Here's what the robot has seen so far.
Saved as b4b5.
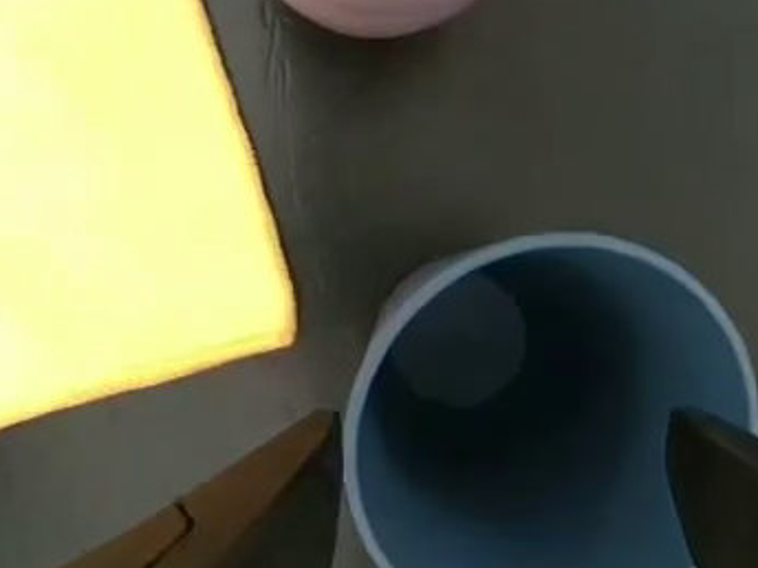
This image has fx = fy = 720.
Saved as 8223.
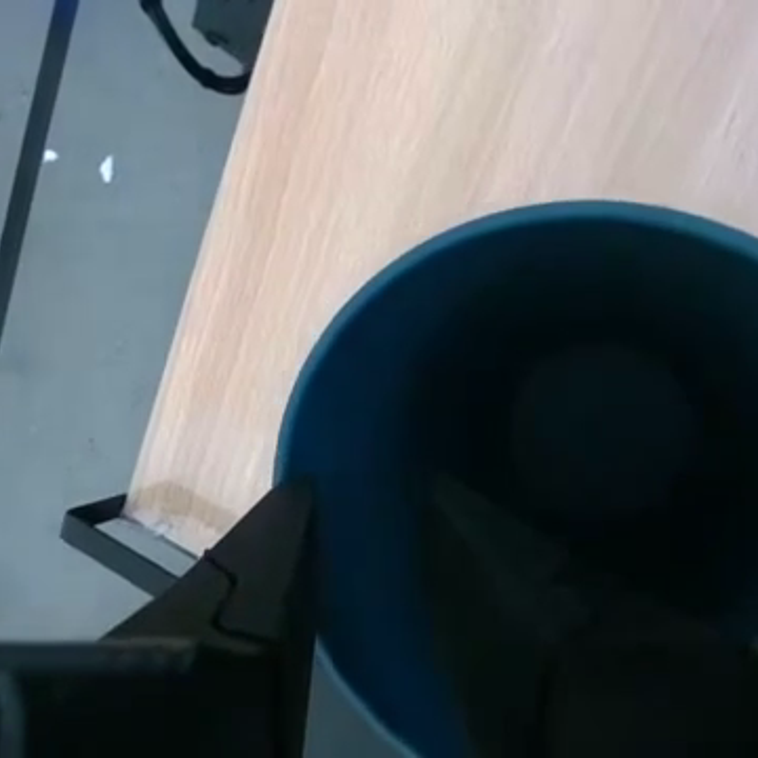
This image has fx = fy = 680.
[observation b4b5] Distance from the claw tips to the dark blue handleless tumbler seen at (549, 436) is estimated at 115 mm.
